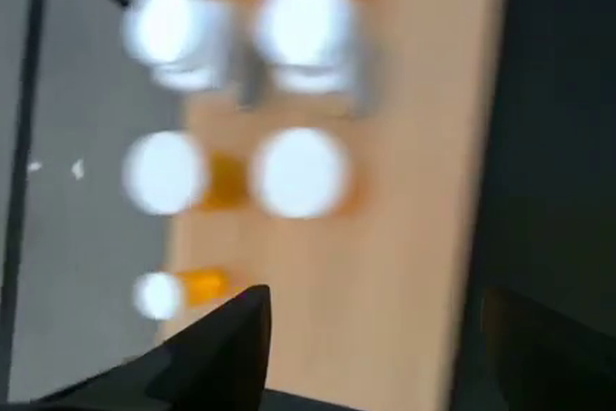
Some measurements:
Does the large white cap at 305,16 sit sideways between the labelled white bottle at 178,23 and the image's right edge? Yes
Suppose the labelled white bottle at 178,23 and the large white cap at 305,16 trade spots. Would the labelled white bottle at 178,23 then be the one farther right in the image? Yes
